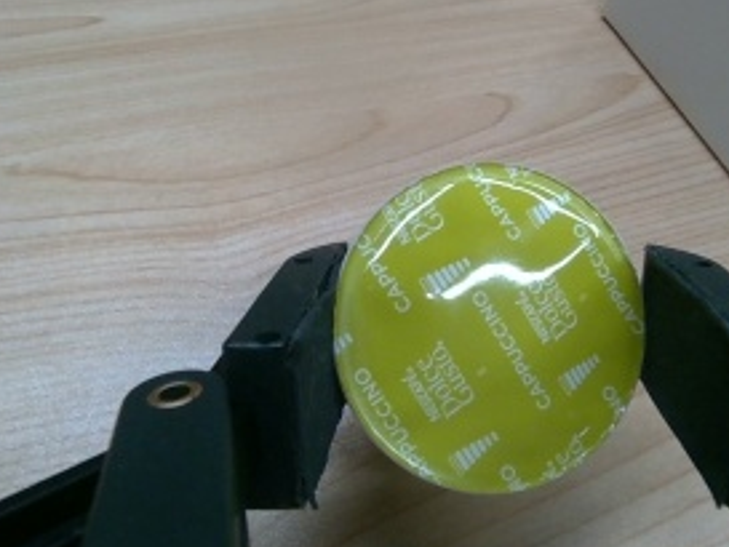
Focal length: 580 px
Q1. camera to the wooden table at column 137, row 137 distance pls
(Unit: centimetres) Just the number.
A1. 16.5

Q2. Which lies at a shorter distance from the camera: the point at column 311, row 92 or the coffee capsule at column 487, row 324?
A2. coffee capsule at column 487, row 324

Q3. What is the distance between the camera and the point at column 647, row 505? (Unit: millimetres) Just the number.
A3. 119

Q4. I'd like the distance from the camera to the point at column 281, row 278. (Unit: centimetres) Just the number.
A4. 8.9

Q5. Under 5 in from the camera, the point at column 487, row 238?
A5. Yes

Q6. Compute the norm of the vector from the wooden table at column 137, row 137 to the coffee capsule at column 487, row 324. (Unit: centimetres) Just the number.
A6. 12.4

